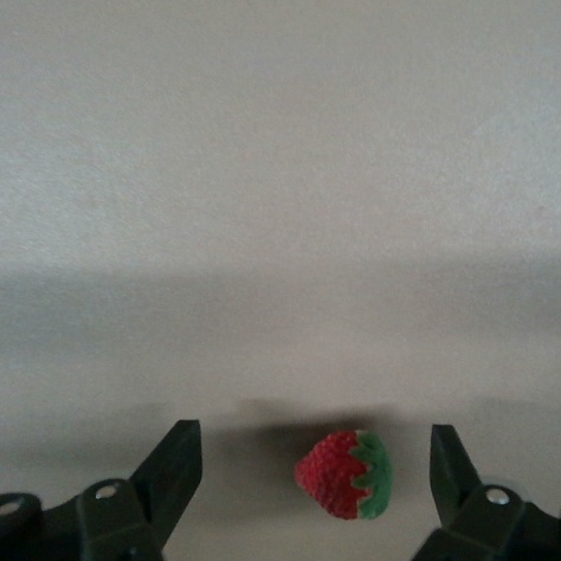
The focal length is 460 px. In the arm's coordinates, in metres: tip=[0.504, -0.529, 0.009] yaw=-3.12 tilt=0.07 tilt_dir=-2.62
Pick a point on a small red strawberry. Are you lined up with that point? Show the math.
Small red strawberry: pixel (345, 472)
Going straight down, the gripper lands at: (315, 455)
Offset right in the picture ≈ 0.010 m
Offset up in the picture ≈ -0.001 m
Picture right, in the arm's axes = (cos(yaw), sin(yaw)) = (cos(-3.12), sin(-3.12)) = (-1.000, -0.022)
Picture up, in the arm's axes = (-sin(yaw), cos(yaw)) = (0.022, -1.000)
Move = offset right × picture right + offset up × picture up = 0.010 × (-1.000, -0.022) + (-0.001) × (0.022, -1.000) = (-0.010, 0.001) m
Goal = tip + move = (0.504, -0.529) + (-0.010, 0.001) = (0.494, -0.528) m
Distance to move = √((-0.010)² + 0.001²) = 0.010 m
Lined up (within 0.02 m)? 0.010 < 0.02, so yes
